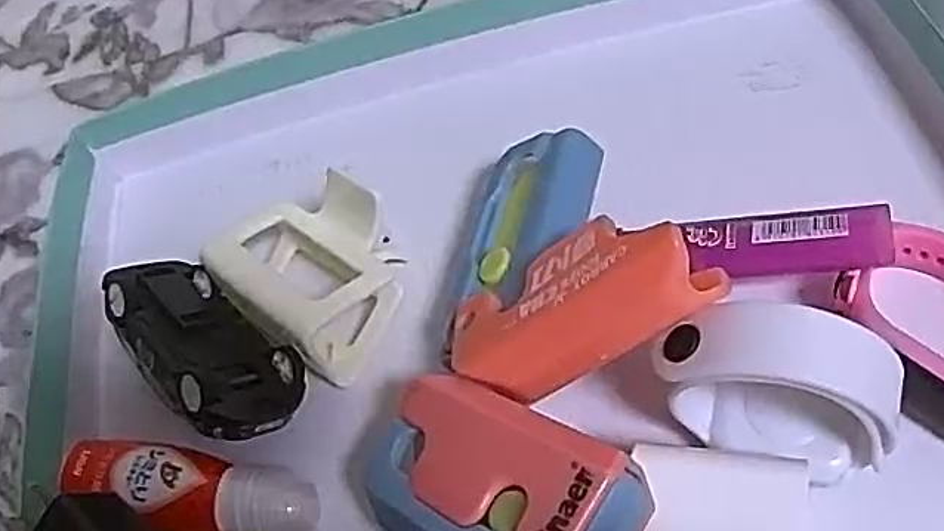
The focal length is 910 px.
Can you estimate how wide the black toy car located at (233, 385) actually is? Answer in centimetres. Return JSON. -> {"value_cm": 3.4}
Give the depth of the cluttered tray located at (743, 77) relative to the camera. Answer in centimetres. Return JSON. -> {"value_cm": 29.4}
